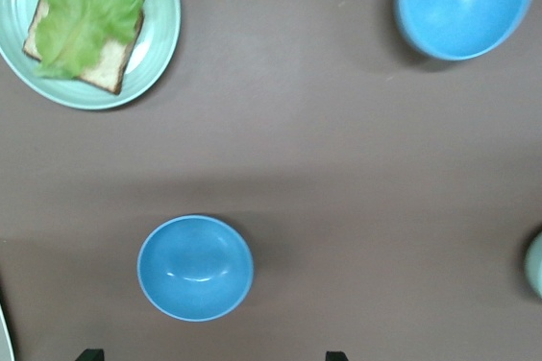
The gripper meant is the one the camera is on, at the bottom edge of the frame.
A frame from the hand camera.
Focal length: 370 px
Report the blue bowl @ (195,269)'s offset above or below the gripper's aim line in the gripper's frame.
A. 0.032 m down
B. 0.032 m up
A
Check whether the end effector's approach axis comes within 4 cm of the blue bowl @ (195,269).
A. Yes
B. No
B
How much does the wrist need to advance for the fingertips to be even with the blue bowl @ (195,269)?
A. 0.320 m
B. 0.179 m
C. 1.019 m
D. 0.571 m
A
